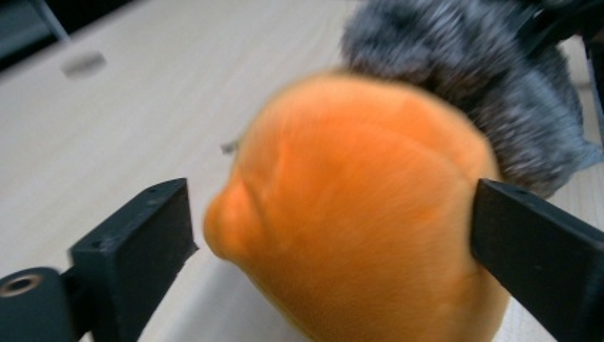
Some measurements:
Give me the depth of the point at (34, 49). Don't use digits.
=> Sixty-five inches
Give me the depth of the ball at pixel (356, 214). Don't use digits.
=> Four inches
Give me the depth of the point at (349, 248). Don't use digits.
=> Four inches
Give me the depth of the point at (47, 208). Don't use digits.
=> Nine inches
